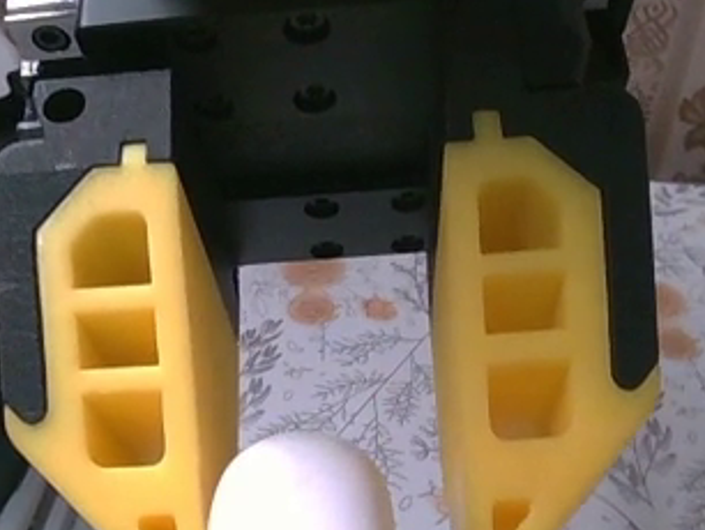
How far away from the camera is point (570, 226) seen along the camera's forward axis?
0.390ft

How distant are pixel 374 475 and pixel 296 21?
6.6cm

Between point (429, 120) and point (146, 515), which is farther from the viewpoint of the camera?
point (429, 120)

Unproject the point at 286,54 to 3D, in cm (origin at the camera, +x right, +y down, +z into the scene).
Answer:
(-1.0, -3.1, 13.4)

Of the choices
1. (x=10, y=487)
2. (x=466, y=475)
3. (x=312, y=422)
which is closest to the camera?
(x=466, y=475)

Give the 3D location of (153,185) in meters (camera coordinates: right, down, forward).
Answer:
(-0.027, -0.011, 0.120)

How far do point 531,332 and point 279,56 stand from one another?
0.054 metres

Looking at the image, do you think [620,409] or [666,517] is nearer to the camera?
[620,409]

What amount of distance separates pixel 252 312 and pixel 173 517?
41.1cm

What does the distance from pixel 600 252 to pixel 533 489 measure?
0.031m

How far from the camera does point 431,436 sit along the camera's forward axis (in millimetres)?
445

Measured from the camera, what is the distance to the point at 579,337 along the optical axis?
0.115m

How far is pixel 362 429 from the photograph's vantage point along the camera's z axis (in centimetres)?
44.7

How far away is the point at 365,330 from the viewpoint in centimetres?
51.0

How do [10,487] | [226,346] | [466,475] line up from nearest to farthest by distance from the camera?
[466,475]
[226,346]
[10,487]

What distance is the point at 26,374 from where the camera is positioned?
11.6 cm

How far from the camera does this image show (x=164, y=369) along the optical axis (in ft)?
0.378

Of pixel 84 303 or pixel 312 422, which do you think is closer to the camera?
pixel 84 303

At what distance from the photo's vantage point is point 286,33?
0.429ft

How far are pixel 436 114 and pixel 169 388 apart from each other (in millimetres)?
58

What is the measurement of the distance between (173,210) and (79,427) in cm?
3.1

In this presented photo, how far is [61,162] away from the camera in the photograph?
0.122 m

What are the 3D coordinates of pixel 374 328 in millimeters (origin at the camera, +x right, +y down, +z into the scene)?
(12, 36, 513)
